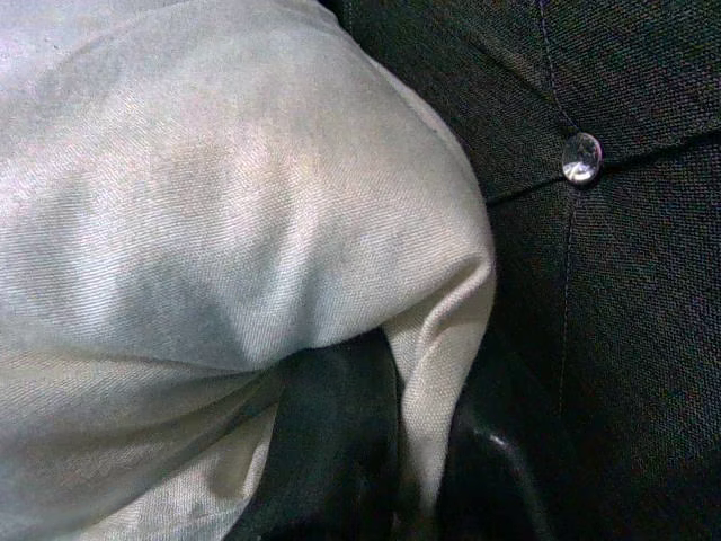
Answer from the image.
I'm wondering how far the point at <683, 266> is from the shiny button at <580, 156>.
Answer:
about 1.9 in
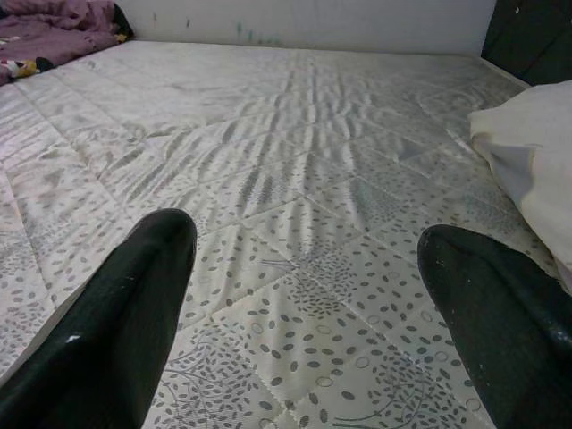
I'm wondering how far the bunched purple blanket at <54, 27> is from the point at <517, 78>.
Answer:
about 57.3 in
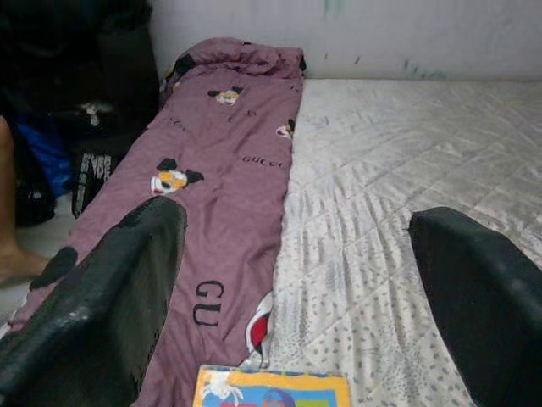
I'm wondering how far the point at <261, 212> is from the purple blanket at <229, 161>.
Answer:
about 8.1 in
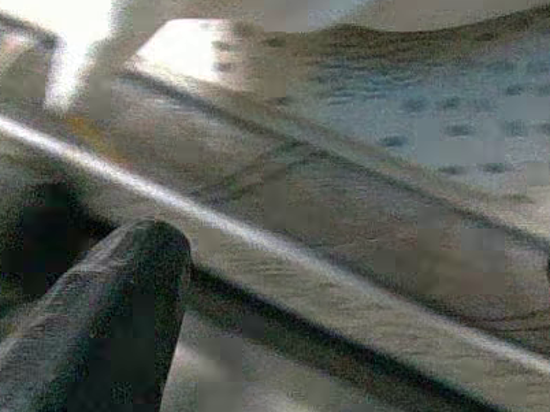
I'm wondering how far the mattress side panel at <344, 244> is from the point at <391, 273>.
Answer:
about 0.9 in
